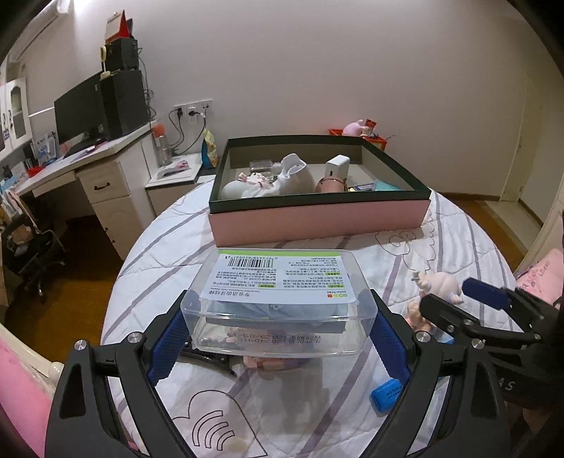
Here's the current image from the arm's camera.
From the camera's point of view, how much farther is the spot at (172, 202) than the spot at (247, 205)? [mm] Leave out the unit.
865

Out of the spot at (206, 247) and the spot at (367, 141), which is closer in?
spot at (206, 247)

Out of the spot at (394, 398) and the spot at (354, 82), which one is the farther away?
spot at (354, 82)

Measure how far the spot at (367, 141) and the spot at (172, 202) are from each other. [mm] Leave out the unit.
1027

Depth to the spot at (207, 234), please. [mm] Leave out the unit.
260

